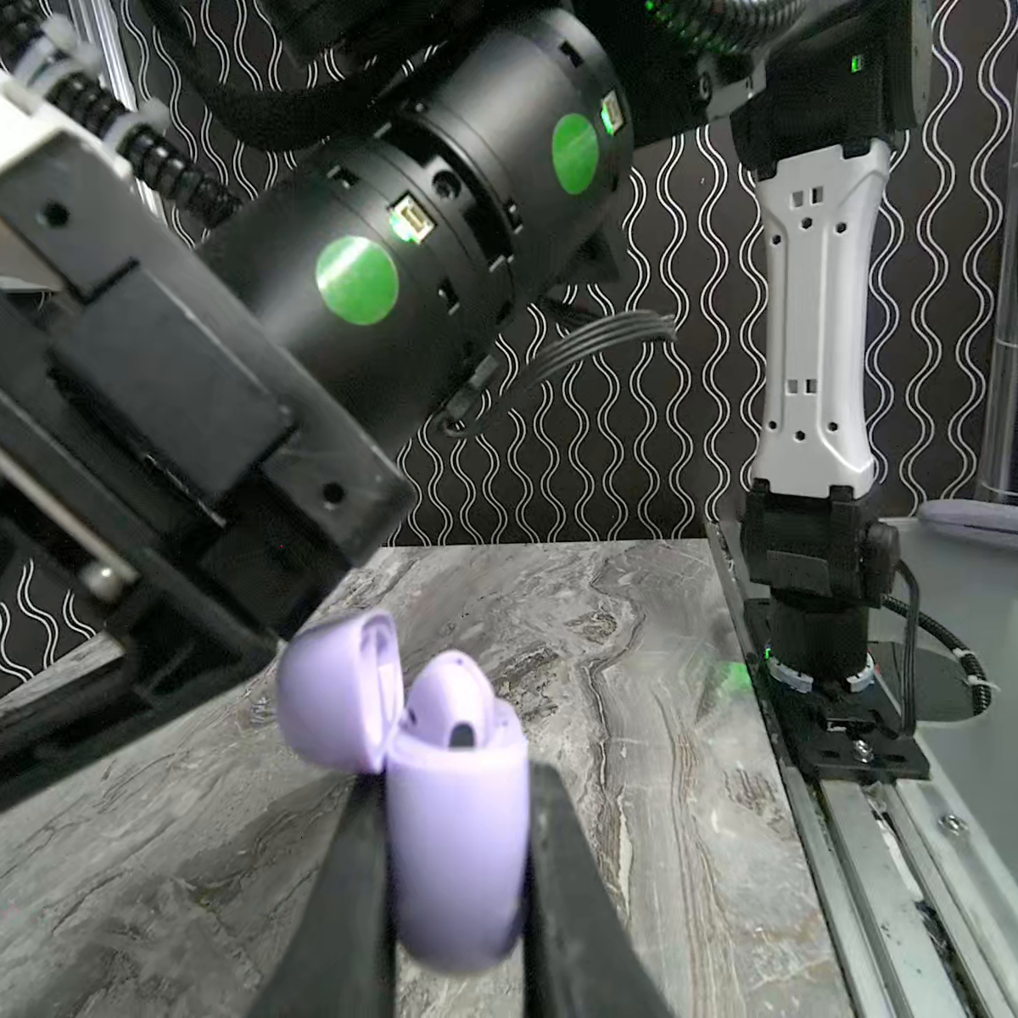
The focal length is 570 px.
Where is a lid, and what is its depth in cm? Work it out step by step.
Position in the image: (338, 696)
Endpoints: (276, 704), (404, 687)
Size in the image = √((404 − 276)² + (704 − 687)²) = 129 px
Real size ≈ 1.9 cm
Distance from the camera = focal length × real size ÷ size in the image = 570 × 1.9 ÷ 129 = 8.4 cm
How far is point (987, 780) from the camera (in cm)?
33.5
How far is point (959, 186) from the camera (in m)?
0.561
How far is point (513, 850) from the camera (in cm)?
7.4
